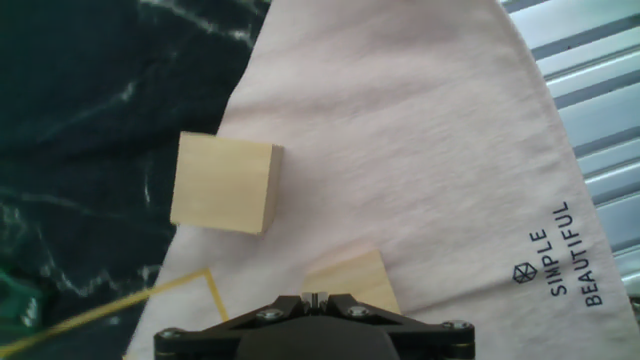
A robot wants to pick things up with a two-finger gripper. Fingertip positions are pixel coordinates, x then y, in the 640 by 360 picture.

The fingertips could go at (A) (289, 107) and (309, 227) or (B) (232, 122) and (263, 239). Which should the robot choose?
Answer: B

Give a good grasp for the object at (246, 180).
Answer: [[173, 174], [293, 187]]

